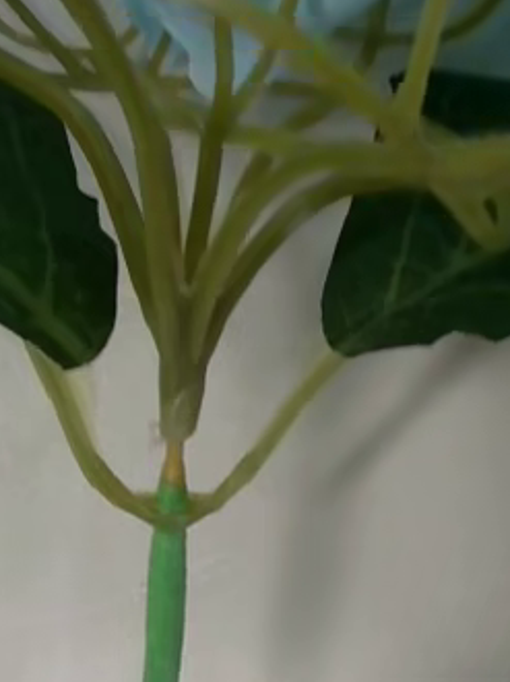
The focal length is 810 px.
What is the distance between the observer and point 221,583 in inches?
4.43

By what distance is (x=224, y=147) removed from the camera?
10.2 cm

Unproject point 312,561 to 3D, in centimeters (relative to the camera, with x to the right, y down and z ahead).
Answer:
(0.8, 3.1, 11.0)

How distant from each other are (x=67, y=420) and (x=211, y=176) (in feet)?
0.128

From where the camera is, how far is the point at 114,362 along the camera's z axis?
0.113 m

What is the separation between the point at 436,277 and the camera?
0.076 m

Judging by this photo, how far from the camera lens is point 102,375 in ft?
0.371

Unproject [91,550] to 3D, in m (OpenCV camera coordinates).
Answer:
(-0.023, 0.030, 0.115)

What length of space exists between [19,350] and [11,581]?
0.109 feet

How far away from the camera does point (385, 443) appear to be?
0.108 m

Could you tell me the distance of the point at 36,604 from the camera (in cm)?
11.7

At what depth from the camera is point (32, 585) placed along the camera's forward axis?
11.7 cm

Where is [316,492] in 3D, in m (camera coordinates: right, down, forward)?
(0.009, 0.021, 0.110)

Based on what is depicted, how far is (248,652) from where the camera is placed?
0.113 meters

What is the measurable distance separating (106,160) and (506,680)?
0.088 m

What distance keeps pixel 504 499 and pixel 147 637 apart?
0.174 feet

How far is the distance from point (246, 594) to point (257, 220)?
0.051 m
